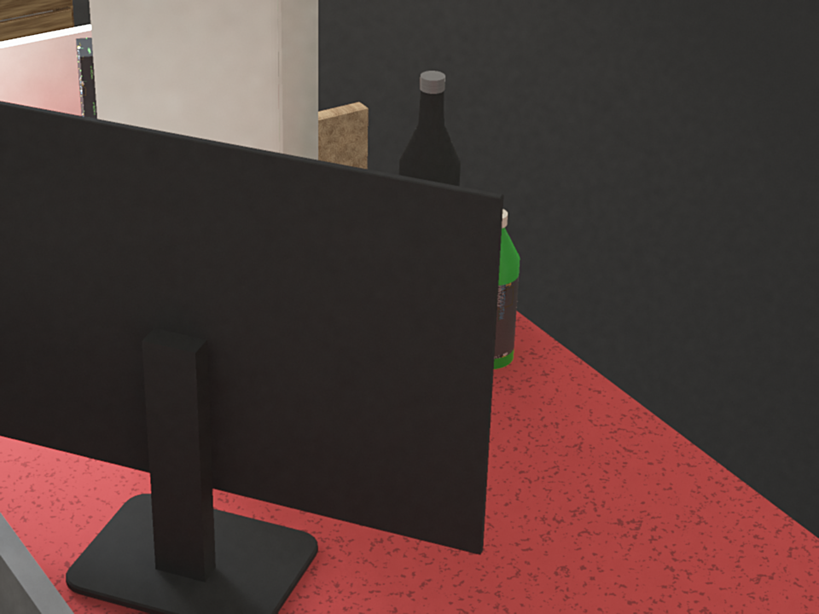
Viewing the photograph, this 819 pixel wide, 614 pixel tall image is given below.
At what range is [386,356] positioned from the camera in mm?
1617

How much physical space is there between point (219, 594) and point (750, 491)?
596 mm

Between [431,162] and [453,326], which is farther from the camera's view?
[431,162]

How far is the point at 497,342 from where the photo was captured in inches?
84.61

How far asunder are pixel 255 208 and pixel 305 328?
12.3cm

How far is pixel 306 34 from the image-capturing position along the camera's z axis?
214.2 cm

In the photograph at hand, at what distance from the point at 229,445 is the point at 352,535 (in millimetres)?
215

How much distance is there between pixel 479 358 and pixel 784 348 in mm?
2253

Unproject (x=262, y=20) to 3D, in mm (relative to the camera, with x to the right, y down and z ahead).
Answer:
(-147, -287, 1798)

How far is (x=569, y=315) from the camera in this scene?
12.511 ft

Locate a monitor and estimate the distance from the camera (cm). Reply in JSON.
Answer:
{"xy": [243, 349], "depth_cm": 167.0}

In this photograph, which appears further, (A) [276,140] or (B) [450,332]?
(A) [276,140]

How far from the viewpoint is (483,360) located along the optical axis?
158.2cm

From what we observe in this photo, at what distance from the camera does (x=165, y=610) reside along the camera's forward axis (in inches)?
69.18

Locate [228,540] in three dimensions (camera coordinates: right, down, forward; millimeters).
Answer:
(-187, 240, 1854)

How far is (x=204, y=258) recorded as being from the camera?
1.636 m

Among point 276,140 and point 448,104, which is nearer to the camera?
point 276,140

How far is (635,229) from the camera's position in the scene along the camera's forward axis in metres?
4.153
